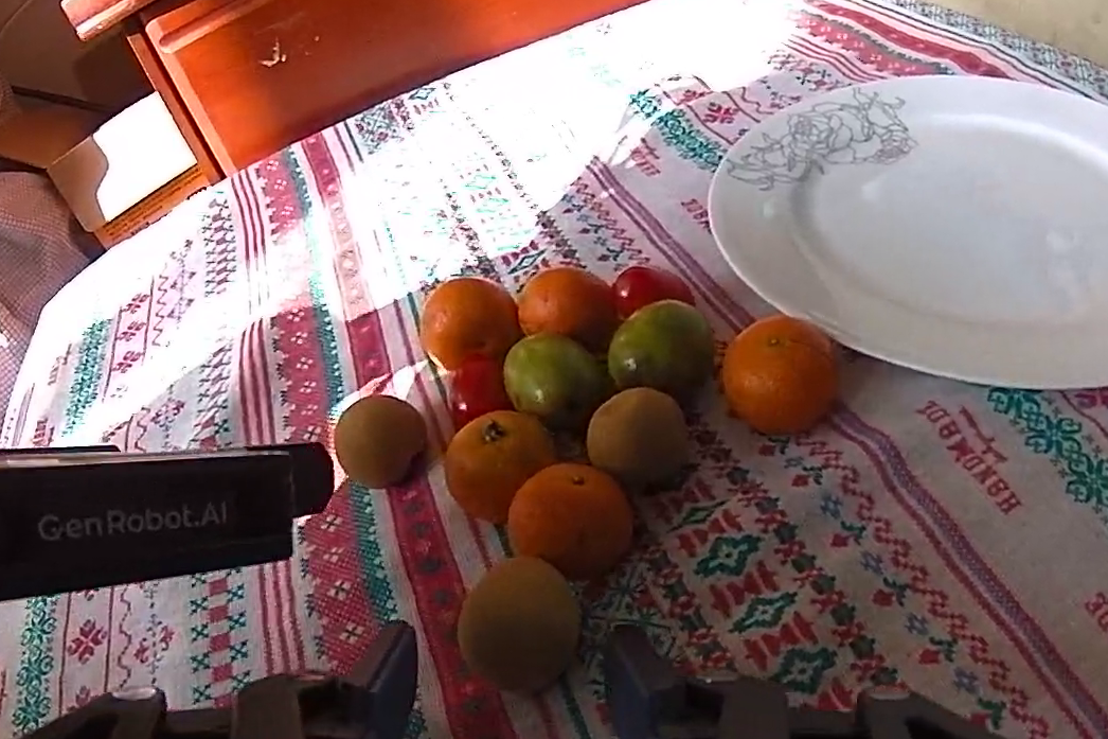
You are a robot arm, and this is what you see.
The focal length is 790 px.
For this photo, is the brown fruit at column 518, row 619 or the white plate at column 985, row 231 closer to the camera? brown fruit
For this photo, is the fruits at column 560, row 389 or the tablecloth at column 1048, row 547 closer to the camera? tablecloth
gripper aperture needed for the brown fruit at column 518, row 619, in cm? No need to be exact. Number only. 3
